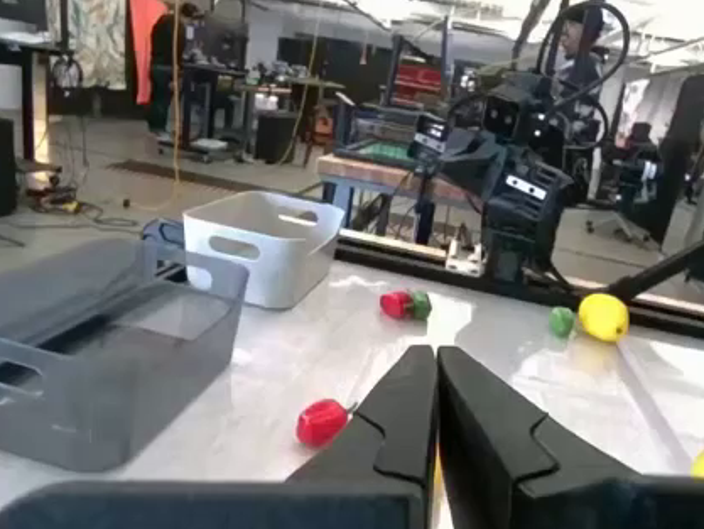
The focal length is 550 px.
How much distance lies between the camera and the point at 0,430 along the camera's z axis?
13.38 inches

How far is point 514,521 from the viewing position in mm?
60

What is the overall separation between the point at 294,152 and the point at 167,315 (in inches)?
170.38

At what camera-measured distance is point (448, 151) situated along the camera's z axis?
573 millimetres

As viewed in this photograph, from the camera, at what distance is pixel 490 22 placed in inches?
155.66

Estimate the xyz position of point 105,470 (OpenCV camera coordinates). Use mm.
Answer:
(-147, 124, 334)

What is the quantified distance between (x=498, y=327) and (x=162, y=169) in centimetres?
425.7

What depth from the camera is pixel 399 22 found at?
4.218 meters

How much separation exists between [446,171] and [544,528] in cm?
52.3

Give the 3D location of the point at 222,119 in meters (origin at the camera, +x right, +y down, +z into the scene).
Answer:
(-1.097, -1.234, 4.772)

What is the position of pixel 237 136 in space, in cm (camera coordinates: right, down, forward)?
(-96.8, -109.1, 476.6)

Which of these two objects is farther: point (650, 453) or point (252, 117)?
point (252, 117)

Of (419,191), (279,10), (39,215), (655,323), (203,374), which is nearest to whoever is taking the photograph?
(203,374)

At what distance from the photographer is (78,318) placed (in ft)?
1.505

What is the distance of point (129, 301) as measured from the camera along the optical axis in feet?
1.620

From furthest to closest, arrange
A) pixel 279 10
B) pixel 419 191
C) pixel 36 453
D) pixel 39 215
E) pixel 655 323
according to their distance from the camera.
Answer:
pixel 279 10
pixel 39 215
pixel 419 191
pixel 655 323
pixel 36 453

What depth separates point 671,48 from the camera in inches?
147.07

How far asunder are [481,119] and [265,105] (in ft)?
14.135

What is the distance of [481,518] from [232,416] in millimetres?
352

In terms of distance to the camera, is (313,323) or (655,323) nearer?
(313,323)

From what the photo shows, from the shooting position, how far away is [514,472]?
0.196 ft

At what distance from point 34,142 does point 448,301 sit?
387.8 centimetres
